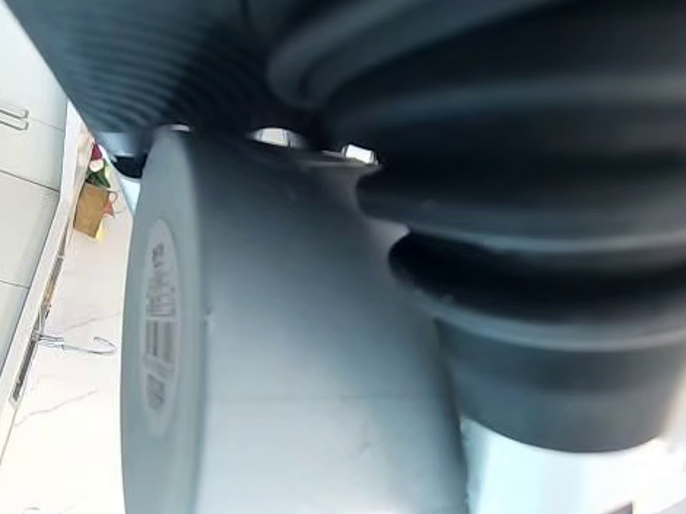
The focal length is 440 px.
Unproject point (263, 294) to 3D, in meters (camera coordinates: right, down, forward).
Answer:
(-0.012, 0.005, 0.064)

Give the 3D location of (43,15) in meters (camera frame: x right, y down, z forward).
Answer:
(-0.043, -0.034, 0.063)

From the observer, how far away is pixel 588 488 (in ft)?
0.204

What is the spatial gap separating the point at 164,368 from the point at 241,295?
0.024 m

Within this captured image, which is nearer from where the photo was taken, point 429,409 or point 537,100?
point 537,100

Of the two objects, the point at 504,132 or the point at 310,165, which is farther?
the point at 310,165

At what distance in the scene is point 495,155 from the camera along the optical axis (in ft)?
0.176

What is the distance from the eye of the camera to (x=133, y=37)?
66 mm

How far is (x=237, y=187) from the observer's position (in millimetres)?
71

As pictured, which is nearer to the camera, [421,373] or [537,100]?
[537,100]

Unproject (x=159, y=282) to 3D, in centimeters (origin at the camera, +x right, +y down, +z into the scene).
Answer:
(-3.4, 0.5, 7.9)

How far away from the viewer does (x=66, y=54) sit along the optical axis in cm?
7.0

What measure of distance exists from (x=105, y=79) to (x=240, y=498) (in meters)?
0.070

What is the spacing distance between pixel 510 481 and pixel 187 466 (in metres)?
0.047

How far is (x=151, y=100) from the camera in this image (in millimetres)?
78

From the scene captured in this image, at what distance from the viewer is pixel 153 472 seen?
0.241ft

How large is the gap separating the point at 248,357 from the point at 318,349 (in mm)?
10

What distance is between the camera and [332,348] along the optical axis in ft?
0.214

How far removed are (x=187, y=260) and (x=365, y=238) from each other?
29 mm

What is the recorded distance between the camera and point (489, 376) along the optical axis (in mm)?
62
